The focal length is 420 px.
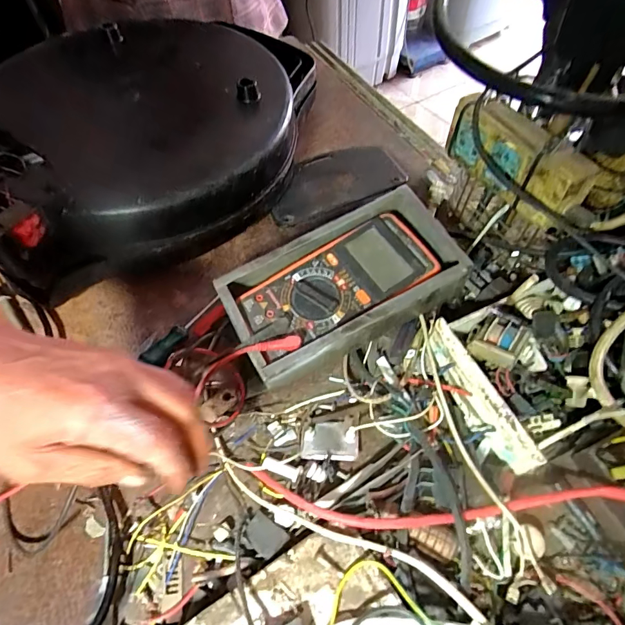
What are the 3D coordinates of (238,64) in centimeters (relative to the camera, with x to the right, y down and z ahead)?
(-8.5, -28.3, 48.4)

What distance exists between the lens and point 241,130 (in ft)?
1.398

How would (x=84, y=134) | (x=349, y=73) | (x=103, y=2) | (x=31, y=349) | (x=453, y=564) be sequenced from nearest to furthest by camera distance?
(x=31, y=349), (x=453, y=564), (x=84, y=134), (x=349, y=73), (x=103, y=2)

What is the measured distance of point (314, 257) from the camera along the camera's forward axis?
397mm

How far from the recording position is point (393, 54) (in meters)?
1.795

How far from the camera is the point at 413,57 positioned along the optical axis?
1838 millimetres

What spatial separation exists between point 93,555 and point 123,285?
25.2 cm

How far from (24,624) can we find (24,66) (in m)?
0.544

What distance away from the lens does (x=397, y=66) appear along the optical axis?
188.6cm

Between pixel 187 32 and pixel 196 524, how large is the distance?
549mm

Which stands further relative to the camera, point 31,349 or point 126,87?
point 126,87

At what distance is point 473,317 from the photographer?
0.369 metres

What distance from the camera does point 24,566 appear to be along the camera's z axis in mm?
319

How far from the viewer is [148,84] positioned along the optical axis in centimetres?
46.7

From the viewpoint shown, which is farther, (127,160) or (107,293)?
(107,293)

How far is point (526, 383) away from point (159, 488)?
313 millimetres

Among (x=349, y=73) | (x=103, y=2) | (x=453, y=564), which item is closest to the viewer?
(x=453, y=564)

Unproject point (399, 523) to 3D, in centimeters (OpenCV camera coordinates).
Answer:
(6.1, 14.8, 29.6)

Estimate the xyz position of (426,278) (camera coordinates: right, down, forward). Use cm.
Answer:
(10.1, -3.0, 37.2)

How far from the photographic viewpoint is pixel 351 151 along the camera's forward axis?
536 millimetres

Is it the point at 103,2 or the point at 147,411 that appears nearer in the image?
the point at 147,411

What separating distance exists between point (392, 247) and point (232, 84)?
0.858ft

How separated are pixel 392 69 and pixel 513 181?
1841mm
